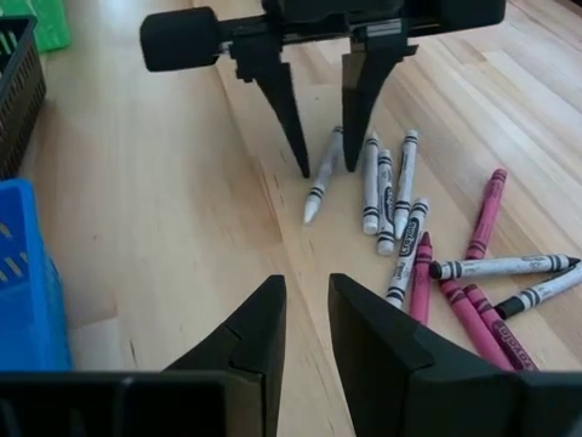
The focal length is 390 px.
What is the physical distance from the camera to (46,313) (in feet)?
0.441

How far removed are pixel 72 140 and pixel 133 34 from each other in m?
0.146

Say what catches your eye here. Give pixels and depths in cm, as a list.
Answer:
- counter (167,231): 22.3 cm

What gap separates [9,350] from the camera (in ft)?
0.577

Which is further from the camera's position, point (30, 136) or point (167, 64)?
point (30, 136)

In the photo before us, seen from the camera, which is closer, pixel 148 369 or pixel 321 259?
pixel 148 369

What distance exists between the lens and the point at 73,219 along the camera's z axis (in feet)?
0.738

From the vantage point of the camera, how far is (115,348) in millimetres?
180

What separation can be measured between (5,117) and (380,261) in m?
0.229

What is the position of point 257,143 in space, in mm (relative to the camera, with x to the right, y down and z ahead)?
(-23, -51, 272)

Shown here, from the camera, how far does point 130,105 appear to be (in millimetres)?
292

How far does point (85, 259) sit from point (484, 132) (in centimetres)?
27.7

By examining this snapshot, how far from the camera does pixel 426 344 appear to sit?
67 millimetres

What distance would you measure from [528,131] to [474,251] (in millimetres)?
134

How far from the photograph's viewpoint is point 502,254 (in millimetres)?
225

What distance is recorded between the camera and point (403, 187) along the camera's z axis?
0.803 feet

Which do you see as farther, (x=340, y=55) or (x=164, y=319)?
(x=340, y=55)

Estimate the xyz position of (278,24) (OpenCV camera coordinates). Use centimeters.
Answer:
(-0.7, -10.1, 20.6)
